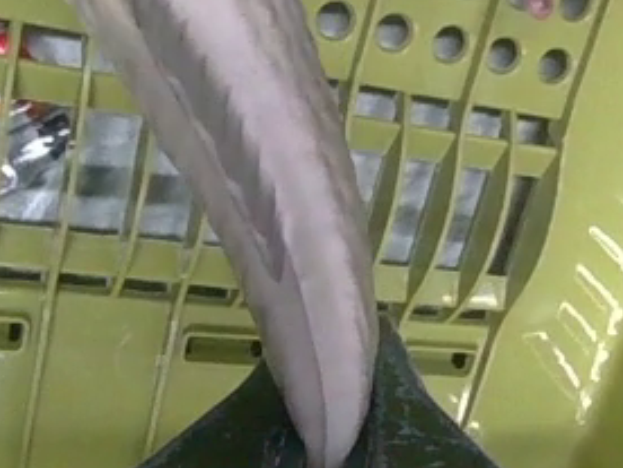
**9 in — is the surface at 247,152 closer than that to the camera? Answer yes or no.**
yes

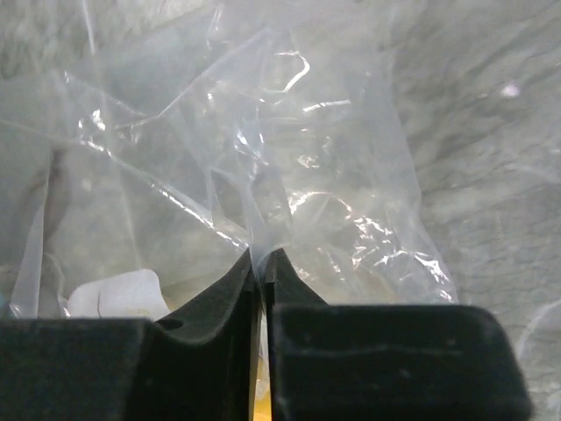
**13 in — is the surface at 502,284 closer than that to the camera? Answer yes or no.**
yes

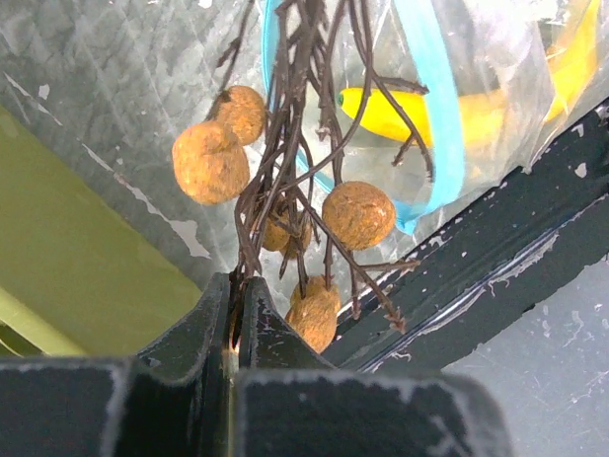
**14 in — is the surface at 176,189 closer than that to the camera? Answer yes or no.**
yes

